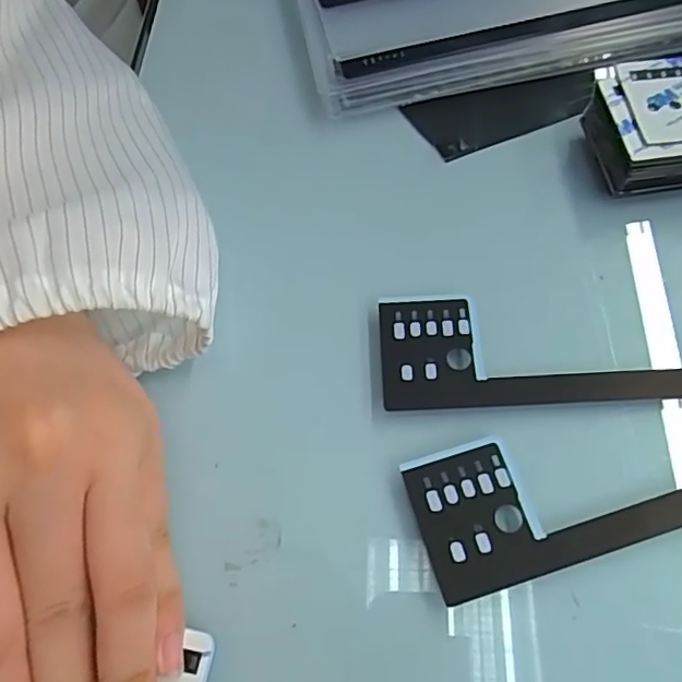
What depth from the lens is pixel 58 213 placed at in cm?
20.1

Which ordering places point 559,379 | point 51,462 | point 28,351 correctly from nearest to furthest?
point 51,462 → point 28,351 → point 559,379

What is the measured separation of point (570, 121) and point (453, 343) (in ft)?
0.403

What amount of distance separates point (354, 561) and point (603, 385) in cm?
10.5

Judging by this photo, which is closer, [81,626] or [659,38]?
[81,626]

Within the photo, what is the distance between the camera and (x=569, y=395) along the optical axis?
0.217 meters

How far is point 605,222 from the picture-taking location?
0.878 ft

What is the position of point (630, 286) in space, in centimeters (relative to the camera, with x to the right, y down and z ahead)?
(13.5, -2.6, 28.5)

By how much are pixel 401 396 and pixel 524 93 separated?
15.7 cm

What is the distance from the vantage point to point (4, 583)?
0.165m

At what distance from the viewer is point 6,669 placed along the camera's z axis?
0.549ft

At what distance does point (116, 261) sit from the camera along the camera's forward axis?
7.88 inches

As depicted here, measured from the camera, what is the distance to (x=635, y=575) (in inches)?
7.68

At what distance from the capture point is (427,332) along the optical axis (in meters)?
0.232

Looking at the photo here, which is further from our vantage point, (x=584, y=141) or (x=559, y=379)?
(x=584, y=141)

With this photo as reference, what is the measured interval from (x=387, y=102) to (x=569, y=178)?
8.8 centimetres

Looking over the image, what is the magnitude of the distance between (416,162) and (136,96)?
0.414 feet

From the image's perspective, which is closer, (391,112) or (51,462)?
(51,462)

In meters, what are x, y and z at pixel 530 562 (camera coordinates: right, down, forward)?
(0.059, 0.069, 0.197)

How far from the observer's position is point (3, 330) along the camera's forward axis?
0.609 feet

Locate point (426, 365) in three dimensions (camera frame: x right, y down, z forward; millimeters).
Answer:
(31, 8, 226)

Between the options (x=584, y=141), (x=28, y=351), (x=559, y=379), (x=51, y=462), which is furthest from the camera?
(x=584, y=141)

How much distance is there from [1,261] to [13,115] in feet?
0.233
